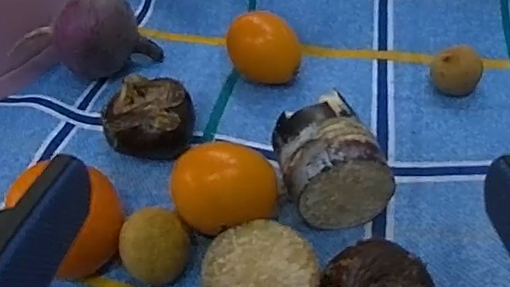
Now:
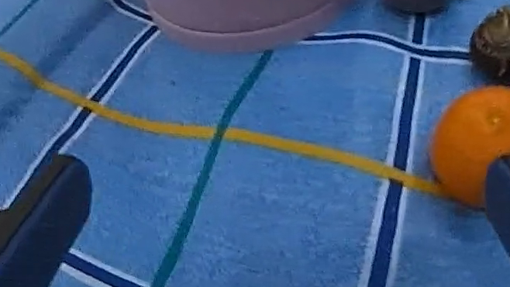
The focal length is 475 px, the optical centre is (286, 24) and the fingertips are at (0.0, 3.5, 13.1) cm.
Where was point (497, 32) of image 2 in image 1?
[116, 102]
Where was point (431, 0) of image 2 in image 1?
[100, 66]
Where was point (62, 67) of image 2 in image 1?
out of view
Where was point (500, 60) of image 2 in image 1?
[110, 131]
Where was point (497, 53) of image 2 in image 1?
[109, 124]
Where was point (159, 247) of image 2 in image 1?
out of view
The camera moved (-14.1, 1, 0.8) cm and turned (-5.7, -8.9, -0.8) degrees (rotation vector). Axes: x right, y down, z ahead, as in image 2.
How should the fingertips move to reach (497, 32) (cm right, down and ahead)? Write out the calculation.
In image 1: (116, 102)
Lens distortion: too large to triangulate
Depth by eye ≈ 20.4 cm
Right of the camera ≈ 9.8 cm
Down from the camera ≈ 0.4 cm
Offset = (right, down, depth) - fingertips = (9.8, 0.4, 20.4) - (0.0, 3.5, 13.1) = (9.8, -3.1, 7.3) cm
Between the fingers? no
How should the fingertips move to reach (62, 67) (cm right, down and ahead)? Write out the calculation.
In image 1: out of view, so can't triangulate
Depth by eye ≈ 24.4 cm
Right of the camera ≈ -12.6 cm
Down from the camera ≈ 2.4 cm
Offset = (right, down, depth) - fingertips = (-12.6, 2.4, 24.4) - (0.0, 3.5, 13.1) = (-12.6, -1.1, 11.3) cm
Between the fingers? no
